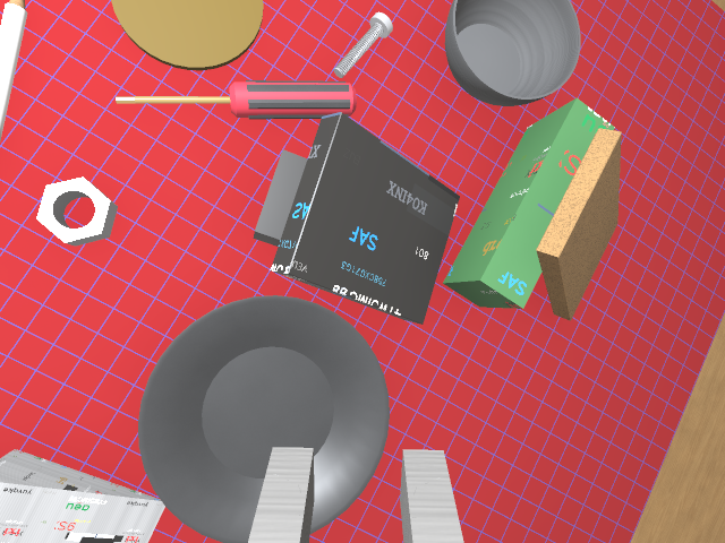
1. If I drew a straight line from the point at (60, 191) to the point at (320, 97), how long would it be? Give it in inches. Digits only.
6.0
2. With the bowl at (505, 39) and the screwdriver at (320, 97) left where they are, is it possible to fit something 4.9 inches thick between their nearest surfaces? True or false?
False.
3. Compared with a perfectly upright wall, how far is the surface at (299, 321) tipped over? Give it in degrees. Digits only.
59
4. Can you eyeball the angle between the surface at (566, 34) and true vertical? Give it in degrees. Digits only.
9
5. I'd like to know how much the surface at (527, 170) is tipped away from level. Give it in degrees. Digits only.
90
